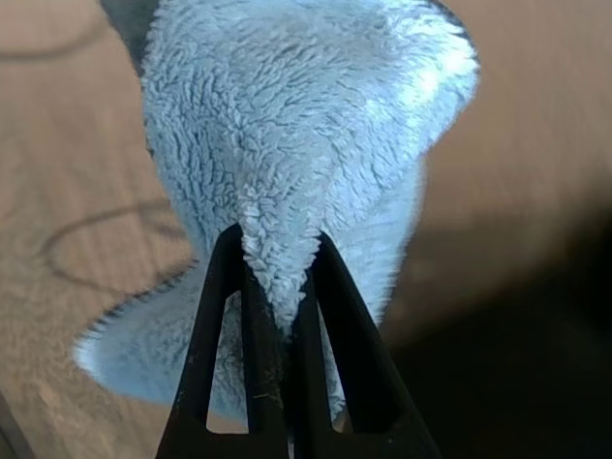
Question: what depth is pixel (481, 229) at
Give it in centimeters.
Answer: 56.0cm.

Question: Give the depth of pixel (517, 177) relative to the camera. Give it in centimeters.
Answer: 53.6cm.

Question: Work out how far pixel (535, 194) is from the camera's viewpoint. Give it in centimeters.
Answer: 54.8cm.

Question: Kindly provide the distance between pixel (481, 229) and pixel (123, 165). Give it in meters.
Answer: 0.304m.

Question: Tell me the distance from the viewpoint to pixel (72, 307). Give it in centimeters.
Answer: 53.5cm.

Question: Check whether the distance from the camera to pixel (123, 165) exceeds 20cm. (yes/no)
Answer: Yes.

